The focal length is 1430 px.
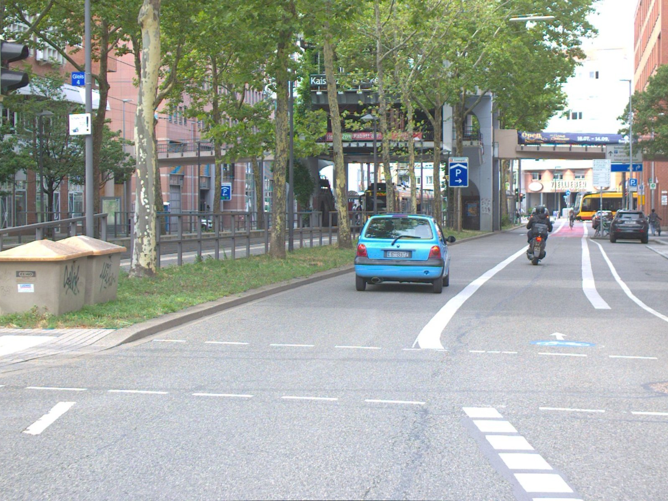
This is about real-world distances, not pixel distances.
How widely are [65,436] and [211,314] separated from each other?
951 centimetres

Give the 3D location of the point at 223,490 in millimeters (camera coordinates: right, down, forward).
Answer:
(-598, 1298, 7785)

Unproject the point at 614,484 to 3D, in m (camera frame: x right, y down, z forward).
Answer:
(1.59, 1.32, 8.14)

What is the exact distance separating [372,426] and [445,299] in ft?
43.2

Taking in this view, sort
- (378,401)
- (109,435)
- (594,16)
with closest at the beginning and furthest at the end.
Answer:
1. (109,435)
2. (378,401)
3. (594,16)

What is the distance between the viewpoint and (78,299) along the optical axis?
1741 centimetres

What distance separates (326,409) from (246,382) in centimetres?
178

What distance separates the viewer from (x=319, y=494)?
7690mm

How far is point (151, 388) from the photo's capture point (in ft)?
39.3

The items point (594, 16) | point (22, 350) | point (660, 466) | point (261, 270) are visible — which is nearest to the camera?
point (660, 466)

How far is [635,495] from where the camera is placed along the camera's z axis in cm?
775

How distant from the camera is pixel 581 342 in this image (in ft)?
53.9

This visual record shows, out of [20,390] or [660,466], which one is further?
[20,390]

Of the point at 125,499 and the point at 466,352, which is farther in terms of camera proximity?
the point at 466,352

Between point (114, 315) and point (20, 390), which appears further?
point (114, 315)

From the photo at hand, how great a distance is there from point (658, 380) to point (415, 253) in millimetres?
11631

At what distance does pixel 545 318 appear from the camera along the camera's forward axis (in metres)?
19.9

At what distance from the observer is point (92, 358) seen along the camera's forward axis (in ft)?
45.8

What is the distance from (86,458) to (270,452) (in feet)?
3.68

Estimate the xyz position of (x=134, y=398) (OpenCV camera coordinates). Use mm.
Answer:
(-1556, 1150, 11154)

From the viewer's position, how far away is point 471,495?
777 centimetres

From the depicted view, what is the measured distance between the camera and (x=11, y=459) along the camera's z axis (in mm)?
8543

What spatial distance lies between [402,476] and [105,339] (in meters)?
7.52
